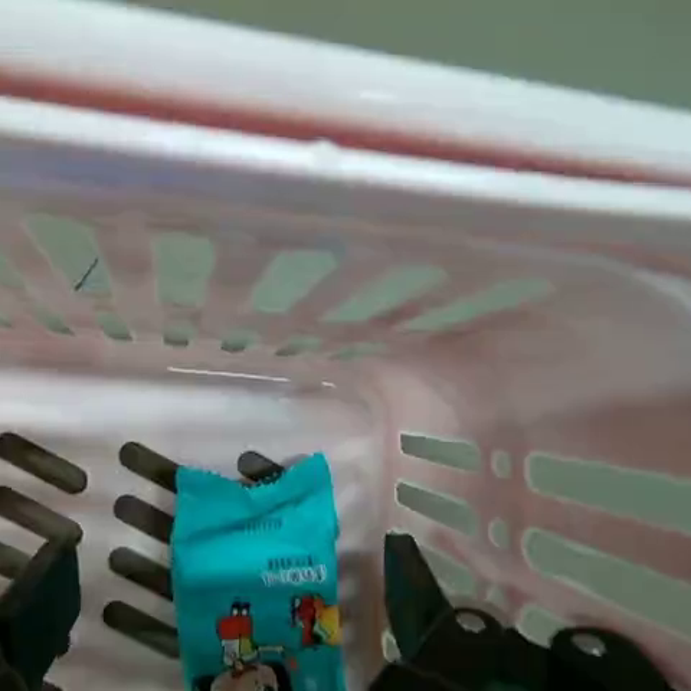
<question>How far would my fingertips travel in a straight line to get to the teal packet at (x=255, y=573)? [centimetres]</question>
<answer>1.6 centimetres</answer>
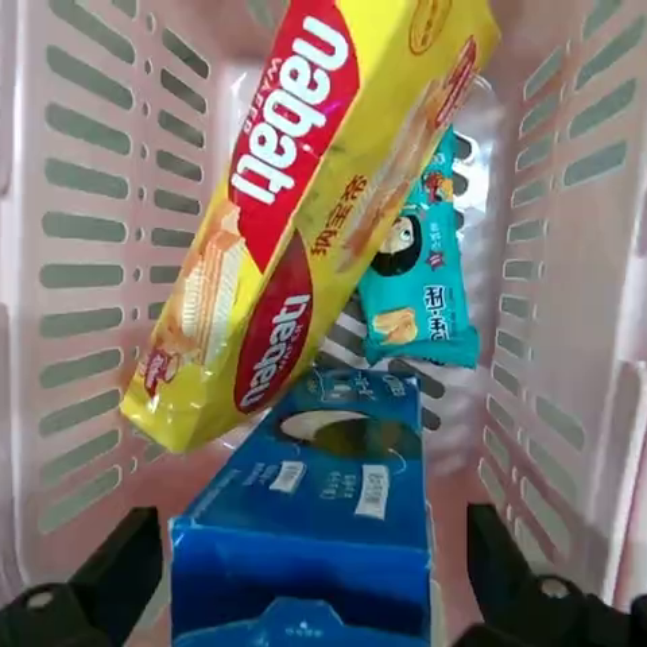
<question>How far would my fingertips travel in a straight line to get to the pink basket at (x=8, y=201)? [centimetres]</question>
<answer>12.8 centimetres</answer>
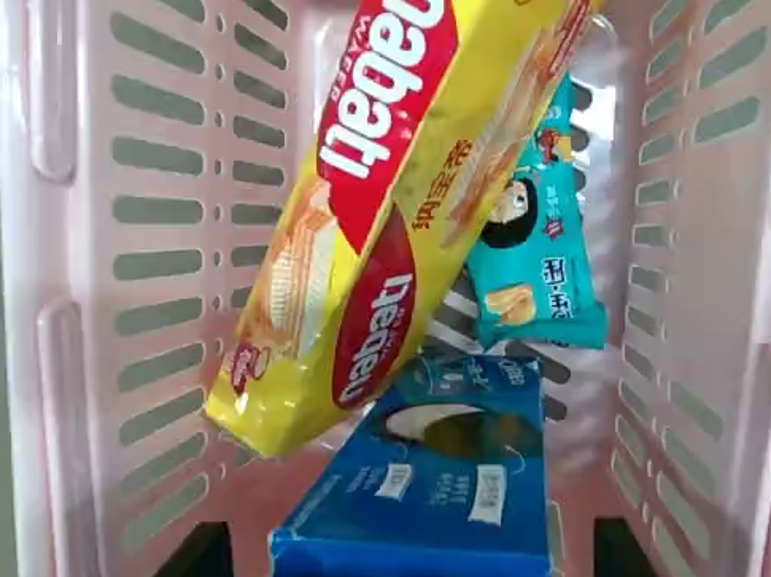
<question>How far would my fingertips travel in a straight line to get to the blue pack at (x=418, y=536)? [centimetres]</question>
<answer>2.8 centimetres</answer>
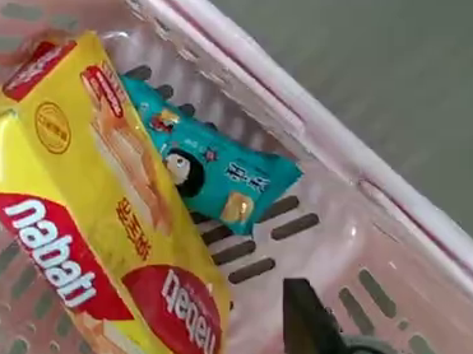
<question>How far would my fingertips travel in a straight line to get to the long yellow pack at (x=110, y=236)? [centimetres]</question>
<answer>6.7 centimetres</answer>
